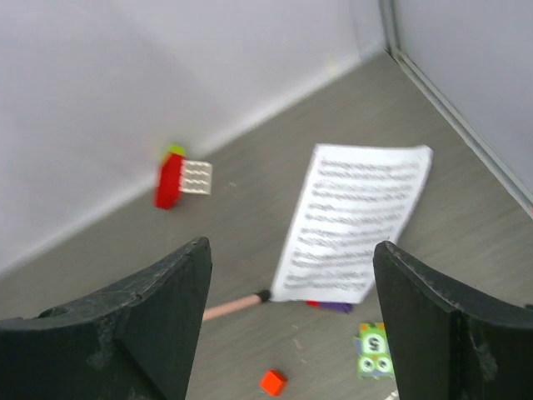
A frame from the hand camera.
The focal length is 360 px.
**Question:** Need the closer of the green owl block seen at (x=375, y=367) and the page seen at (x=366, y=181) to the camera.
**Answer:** Looks like the green owl block.

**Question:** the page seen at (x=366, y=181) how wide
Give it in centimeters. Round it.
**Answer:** Roughly 18cm.

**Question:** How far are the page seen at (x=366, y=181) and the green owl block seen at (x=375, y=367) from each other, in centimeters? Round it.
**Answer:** Around 29cm.

